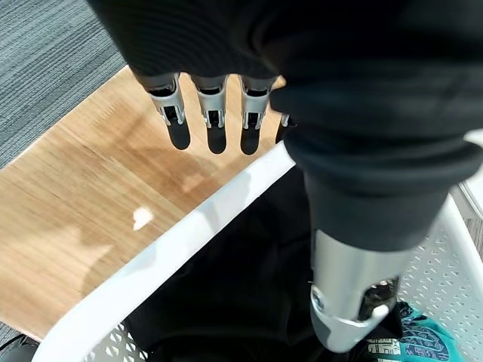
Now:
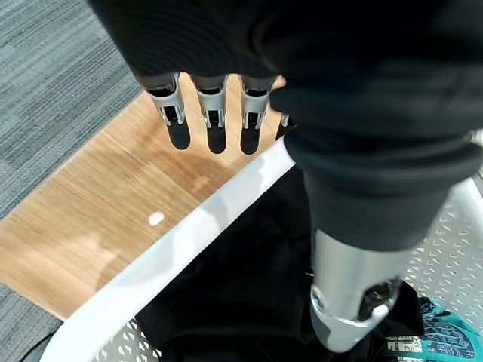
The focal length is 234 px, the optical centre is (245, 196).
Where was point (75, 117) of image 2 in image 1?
[44, 108]
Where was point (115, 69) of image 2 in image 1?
[89, 58]
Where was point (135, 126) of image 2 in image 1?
[96, 119]
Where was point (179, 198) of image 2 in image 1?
[146, 197]
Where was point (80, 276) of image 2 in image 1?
[32, 281]
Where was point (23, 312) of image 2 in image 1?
out of view
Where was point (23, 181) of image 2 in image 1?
out of view
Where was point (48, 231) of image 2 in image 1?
out of view
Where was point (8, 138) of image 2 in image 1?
out of view
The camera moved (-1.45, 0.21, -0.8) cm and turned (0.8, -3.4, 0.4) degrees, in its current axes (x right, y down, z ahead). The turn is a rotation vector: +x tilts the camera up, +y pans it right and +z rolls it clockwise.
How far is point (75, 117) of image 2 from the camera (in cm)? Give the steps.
Same point in image 1: (44, 108)
Lens distortion: small
Without the rotation = (44, 108) rotated by (-0.8, 3.4, -0.4) degrees = (67, 117)
Parallax in x = 67 - 75 = -8 px, too small to triangulate
Depth ≈ 60.0 cm
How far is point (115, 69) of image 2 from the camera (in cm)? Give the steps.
Same point in image 1: (89, 58)
Lens distortion: small
Without the rotation = (89, 58) rotated by (-0.8, 3.4, -0.4) degrees = (109, 68)
Parallax in x = 109 - 115 = -6 px, too small to triangulate
Depth ≈ 65.1 cm
